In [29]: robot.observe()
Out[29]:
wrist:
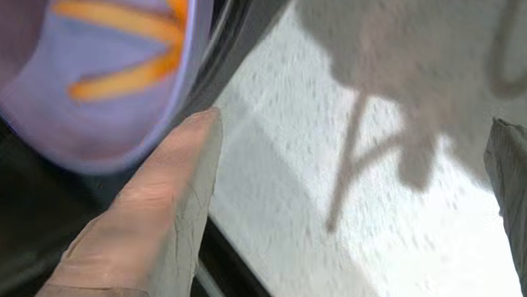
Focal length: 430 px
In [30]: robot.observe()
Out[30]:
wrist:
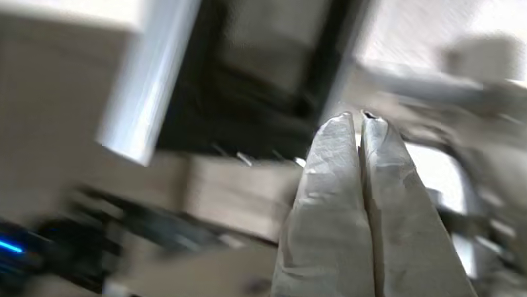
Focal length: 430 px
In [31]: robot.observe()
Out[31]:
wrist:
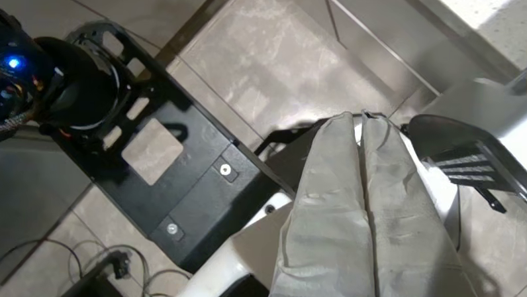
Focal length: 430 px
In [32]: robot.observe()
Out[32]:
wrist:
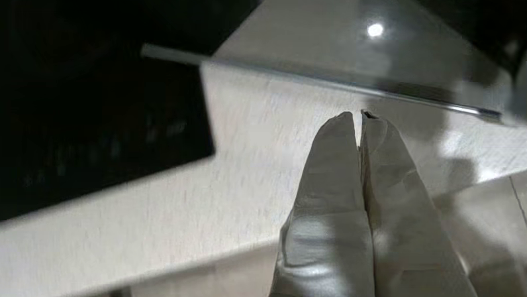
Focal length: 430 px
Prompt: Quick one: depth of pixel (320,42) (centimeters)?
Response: around 40.6 cm

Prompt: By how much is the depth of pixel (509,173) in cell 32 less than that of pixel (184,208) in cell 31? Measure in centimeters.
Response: 17.0 cm

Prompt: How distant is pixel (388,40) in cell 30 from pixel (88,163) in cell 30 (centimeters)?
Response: around 93.1 cm

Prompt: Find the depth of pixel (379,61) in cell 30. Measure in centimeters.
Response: around 46.9 cm

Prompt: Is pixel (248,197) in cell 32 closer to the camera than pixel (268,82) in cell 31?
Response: yes

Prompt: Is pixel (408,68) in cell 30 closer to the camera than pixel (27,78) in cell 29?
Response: no

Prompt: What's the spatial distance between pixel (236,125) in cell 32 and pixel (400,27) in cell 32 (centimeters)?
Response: around 18.2 cm

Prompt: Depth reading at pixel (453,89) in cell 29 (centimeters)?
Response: around 17.9 cm

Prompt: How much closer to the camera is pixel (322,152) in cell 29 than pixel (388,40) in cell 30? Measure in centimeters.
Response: 23.7 cm

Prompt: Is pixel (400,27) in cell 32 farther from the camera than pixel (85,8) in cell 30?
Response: no

